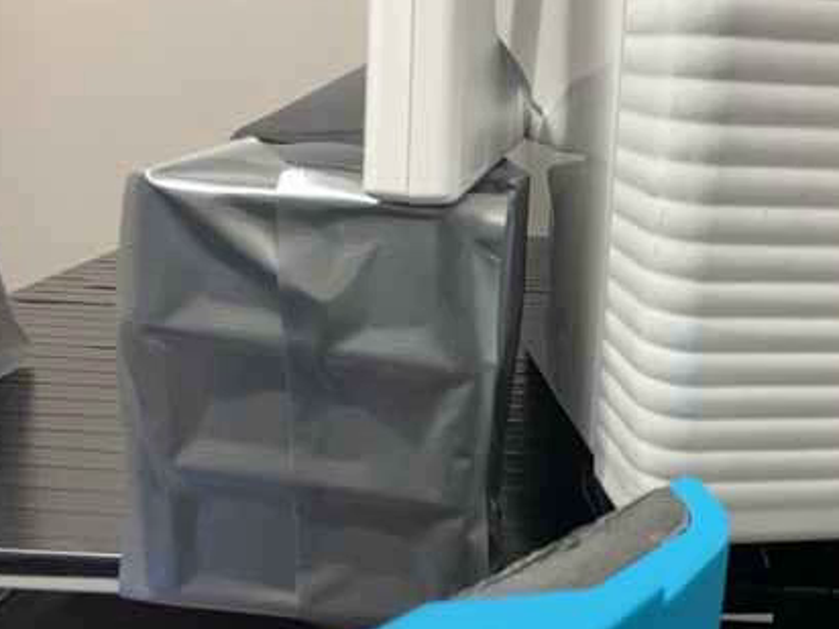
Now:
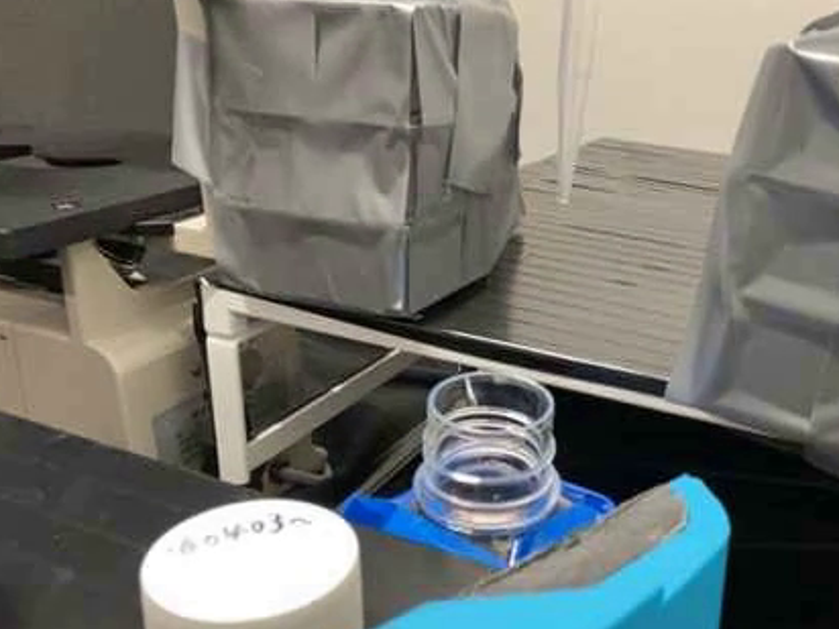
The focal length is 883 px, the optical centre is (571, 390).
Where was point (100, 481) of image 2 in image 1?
out of view
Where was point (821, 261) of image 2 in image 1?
[257, 415]
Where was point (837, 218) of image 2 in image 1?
[260, 367]
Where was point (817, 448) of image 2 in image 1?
[314, 622]
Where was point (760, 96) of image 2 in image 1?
[129, 234]
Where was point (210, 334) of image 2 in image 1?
out of view
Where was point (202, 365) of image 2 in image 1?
out of view
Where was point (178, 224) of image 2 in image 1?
out of view
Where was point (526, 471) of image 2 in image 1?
out of view
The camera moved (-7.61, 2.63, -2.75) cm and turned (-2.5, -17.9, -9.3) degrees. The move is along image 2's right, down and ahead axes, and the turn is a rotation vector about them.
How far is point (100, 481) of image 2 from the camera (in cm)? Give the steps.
In image 1: out of view, so can't triangulate
Depth ≈ 23.3 cm
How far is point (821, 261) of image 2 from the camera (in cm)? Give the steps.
In image 1: (257, 415)
Lens distortion: small
Corrected for the turn = (257, 415) rotated by (2.5, 17.9, 9.3) degrees = (547, 349)
Shift in x = 547 - 821 = -274 px
Pixels from centre = 547 - 571 = -24 px
Depth = (focal length × move right - pixels from centre × move ahead) / shift = (883 × (-7.61) - (-24) × (-2.75)) / (-274) = (-6719.63 - 66) / (-274) = -6785.63 / (-274) = 24.8 cm
